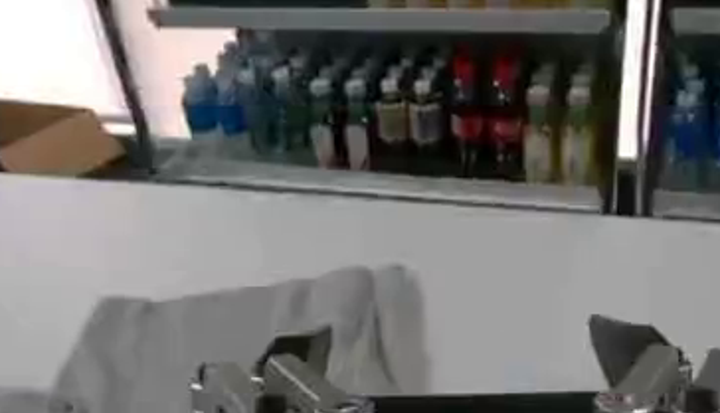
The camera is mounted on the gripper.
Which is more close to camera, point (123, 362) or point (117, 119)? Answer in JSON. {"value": "point (123, 362)"}
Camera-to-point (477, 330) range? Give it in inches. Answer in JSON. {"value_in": 13.0}
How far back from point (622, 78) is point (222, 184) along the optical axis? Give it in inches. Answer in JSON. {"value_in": 15.6}
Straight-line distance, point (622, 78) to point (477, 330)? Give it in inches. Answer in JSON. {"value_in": 30.8}
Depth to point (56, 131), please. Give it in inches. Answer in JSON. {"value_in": 85.8}
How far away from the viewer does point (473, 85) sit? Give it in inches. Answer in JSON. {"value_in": 46.0}
